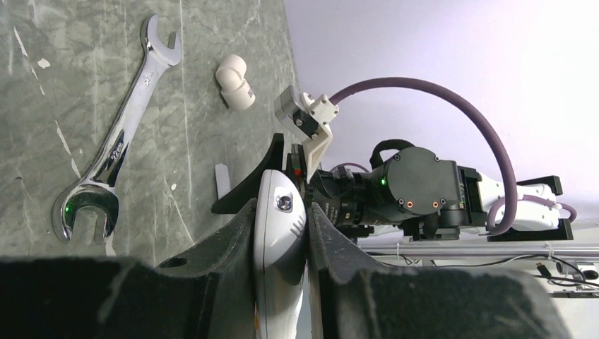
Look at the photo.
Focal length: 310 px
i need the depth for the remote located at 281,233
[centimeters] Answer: about 10.6 centimeters
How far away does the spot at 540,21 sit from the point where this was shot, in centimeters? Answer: about 60.8 centimeters
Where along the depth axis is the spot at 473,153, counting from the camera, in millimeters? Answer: about 744 millimeters
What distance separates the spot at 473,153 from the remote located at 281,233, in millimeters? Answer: about 775 millimeters
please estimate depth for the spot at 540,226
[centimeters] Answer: about 39.8 centimeters
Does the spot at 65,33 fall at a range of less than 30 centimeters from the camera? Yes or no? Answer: yes
